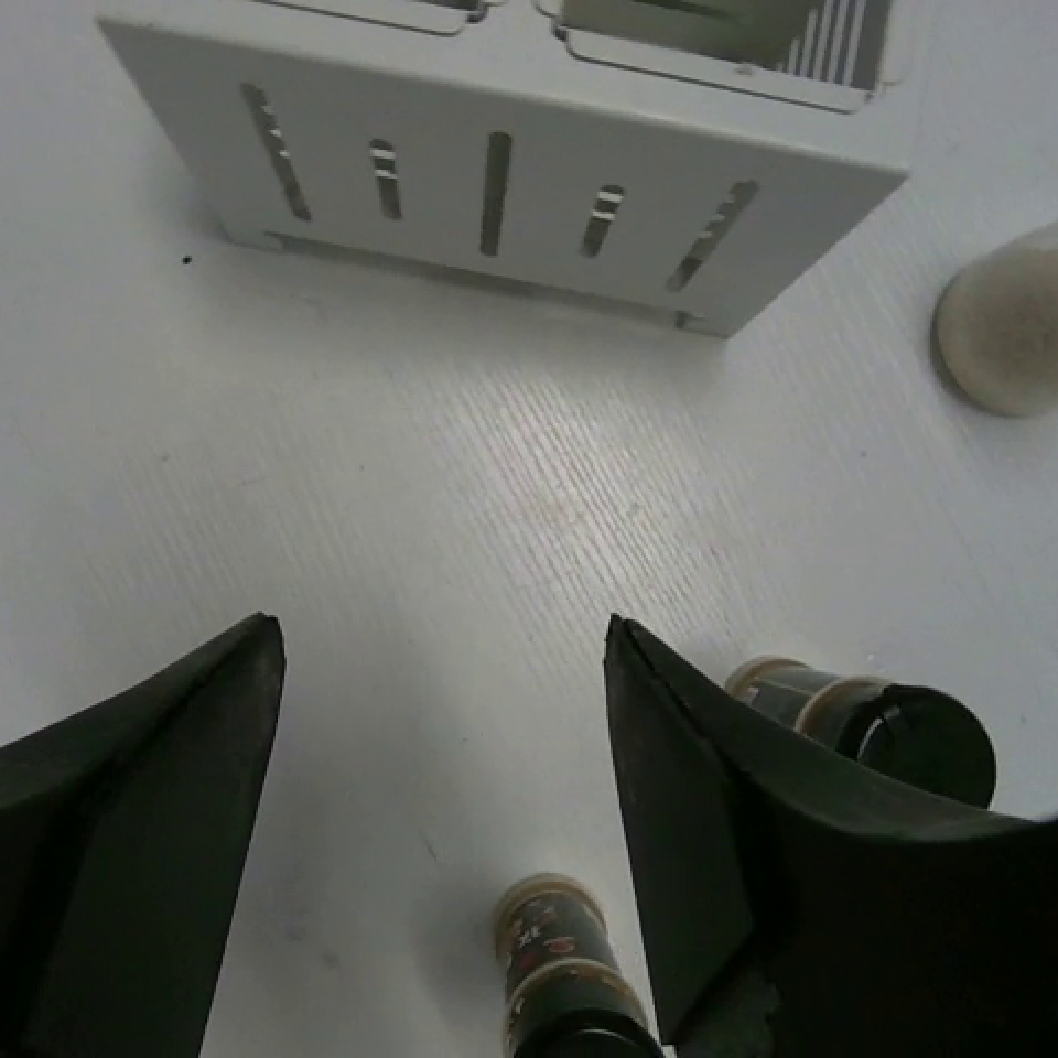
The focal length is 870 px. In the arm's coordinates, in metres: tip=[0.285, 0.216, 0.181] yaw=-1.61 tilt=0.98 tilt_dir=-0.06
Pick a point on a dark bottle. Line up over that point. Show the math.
Dark bottle: at (565, 973)
Spot straight below the gripper: (442, 629)
Offset right in the image: about 0.035 m
Offset up in the image: about -0.092 m
Image right, in the arm's axes = (cos(yaw), sin(yaw)) = (cos(-1.61), sin(-1.61)) = (-0.039, -0.999)
Image up, in the arm's axes = (-sin(yaw), cos(yaw)) = (0.999, -0.039)
Move = offset right * image right + offset up * image up = 0.035 * (-0.039, -0.999) + (-0.092) * (0.999, -0.039) = (-0.093, -0.031) m
New position = tip + move = (0.285, 0.216) + (-0.093, -0.031) = (0.192, 0.185) m
Length of the move = sqrt((-0.093)^2 + (-0.031)^2) = 0.098 m
Already lined up (within 0.02 m)? 0.098 >= 0.02, so no
